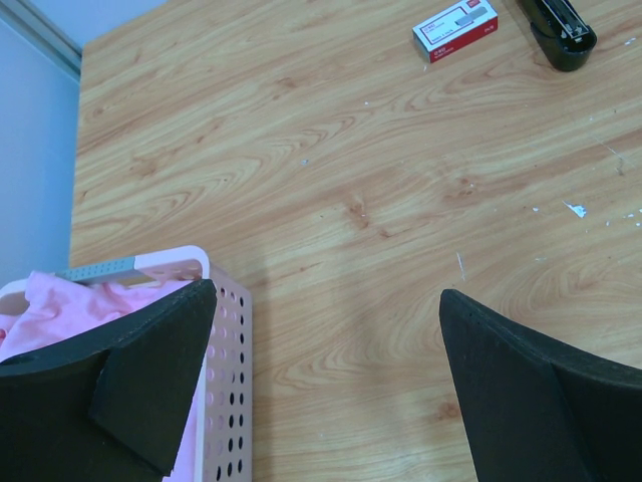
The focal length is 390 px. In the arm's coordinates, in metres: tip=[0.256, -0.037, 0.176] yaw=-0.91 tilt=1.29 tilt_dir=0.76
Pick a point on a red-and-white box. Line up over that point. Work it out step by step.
Red-and-white box: at (468, 20)
Spot straight below the gripper: (396, 352)
Error right in the picture: about 0.084 m
Error up in the picture: about 0.293 m
Picture right, in the arm's axes = (cos(yaw), sin(yaw)) = (cos(-0.91), sin(-0.91)) = (0.614, -0.790)
Picture up, in the arm's axes = (-sin(yaw), cos(yaw)) = (0.790, 0.614)
Move = error right * picture right + error up * picture up = 0.084 * (0.614, -0.790) + 0.293 * (0.790, 0.614) = (0.283, 0.114) m
Target = tip + move = (0.256, -0.037) + (0.283, 0.114) = (0.539, 0.077) m
Distance to move = sqrt(0.283^2 + 0.114^2) = 0.305 m
Lined up to begin with (within 0.02 m)? 0.305 >= 0.02, so no
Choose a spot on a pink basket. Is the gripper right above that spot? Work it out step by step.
Pink basket: at (224, 391)
Spot straight below the gripper: (396, 352)
Error right in the picture: about -0.110 m
Error up in the picture: about -0.031 m
Picture right, in the arm's axes = (cos(yaw), sin(yaw)) = (cos(-0.91), sin(-0.91)) = (0.614, -0.790)
Picture up, in the arm's axes = (-sin(yaw), cos(yaw)) = (0.790, 0.614)
Move = error right * picture right + error up * picture up = -0.110 * (0.614, -0.790) + (-0.031) * (0.790, 0.614) = (-0.092, 0.068) m
Target = tip + move = (0.256, -0.037) + (-0.092, 0.068) = (0.164, 0.031) m
Distance to move = sqrt((-0.092)^2 + 0.068^2) = 0.114 m
Lined up (within 0.02 m)? 0.114 >= 0.02, so no
